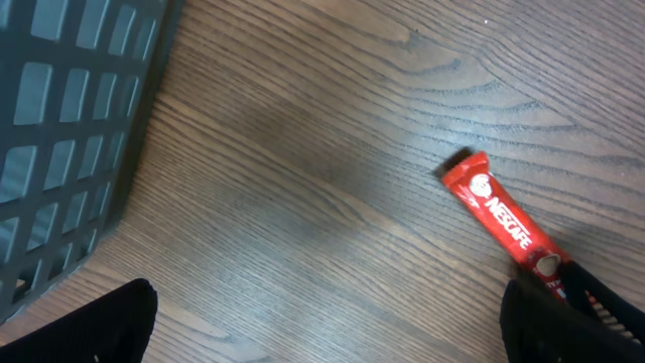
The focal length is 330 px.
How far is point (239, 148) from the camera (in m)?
0.254
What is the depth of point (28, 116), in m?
0.136
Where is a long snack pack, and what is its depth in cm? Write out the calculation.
Pixel: (469, 179)
Endpoints: (458, 162), (556, 267)
Size in the image = √((556 - 458)² + (267 - 162)²) = 144 px
Real size ≈ 10.7 cm
Distance = focal length × real size / size in the image = 330 × 10.7 / 144 = 24.5 cm
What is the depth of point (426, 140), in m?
0.239
